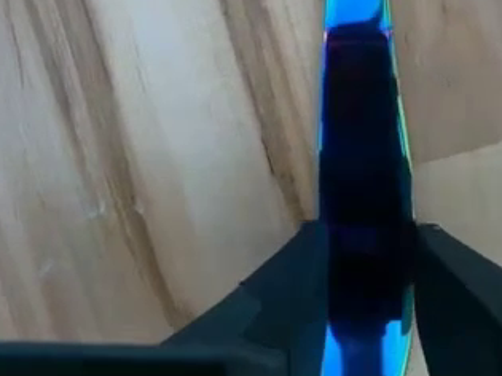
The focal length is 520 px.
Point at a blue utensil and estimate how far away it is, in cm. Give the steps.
Pixel: (364, 104)
Endpoints: (319, 151), (405, 151)
Apparent span = 405 - 319 = 86 px
True span ≈ 1.6 cm
Depth = focal length × true span / apparent span = 520 × 1.6 / 86 = 9.7 cm
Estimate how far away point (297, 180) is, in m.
0.102
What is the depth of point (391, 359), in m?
0.103
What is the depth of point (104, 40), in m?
0.098
